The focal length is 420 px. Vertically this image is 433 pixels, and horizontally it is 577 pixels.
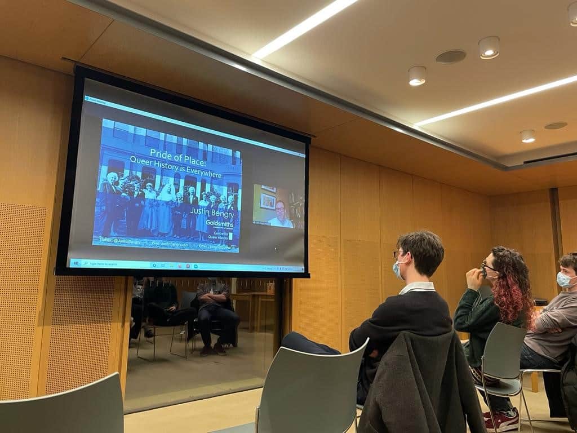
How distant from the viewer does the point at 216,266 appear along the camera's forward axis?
345cm

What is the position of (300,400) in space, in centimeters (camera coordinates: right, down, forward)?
(4, 67, 153)

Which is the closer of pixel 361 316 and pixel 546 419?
pixel 546 419

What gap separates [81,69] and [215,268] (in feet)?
5.76

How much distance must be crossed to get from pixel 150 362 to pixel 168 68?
2.33 m

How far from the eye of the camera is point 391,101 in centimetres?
389

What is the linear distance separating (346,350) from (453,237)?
2757 millimetres

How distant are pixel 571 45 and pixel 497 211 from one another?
181 inches

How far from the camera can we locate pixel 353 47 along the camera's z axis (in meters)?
3.01

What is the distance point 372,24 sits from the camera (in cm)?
274

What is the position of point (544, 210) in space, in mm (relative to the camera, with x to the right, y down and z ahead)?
(4046, -93, 6617)

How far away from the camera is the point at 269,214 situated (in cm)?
384

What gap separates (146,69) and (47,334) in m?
2.00

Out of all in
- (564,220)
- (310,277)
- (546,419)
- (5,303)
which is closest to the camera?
(5,303)

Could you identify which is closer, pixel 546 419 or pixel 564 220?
pixel 546 419

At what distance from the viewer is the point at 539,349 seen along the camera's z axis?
2992 millimetres

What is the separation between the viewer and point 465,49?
3012mm

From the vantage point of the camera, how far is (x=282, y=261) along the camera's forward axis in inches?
154

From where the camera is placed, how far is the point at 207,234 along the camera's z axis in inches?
134

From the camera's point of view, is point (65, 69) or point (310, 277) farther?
point (310, 277)

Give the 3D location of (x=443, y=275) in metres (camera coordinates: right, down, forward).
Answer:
(2.24, 0.86, 6.05)

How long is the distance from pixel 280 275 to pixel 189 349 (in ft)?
3.40

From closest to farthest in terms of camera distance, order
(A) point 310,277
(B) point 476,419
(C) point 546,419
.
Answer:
(B) point 476,419 → (C) point 546,419 → (A) point 310,277
